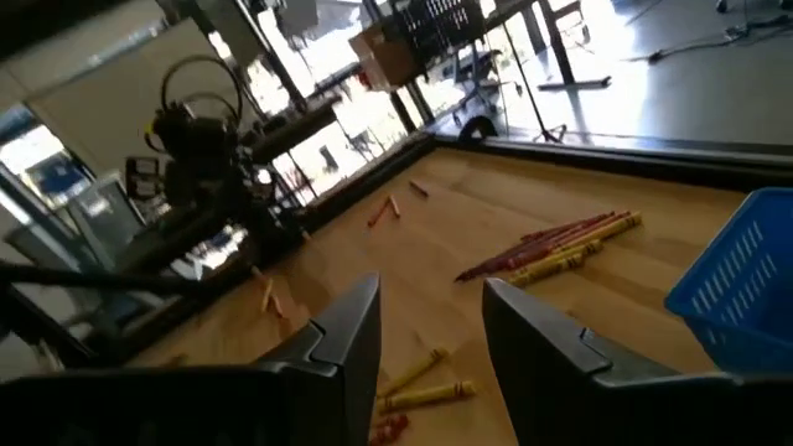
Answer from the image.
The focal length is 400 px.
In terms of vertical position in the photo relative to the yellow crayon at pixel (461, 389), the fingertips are further up.
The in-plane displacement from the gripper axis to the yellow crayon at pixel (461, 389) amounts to 3 centimeters to the right and 17 centimeters down.
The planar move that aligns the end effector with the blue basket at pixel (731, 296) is 18 centimeters to the right and 7 centimeters down.
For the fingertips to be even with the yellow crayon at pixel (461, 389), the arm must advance 14 centimeters.
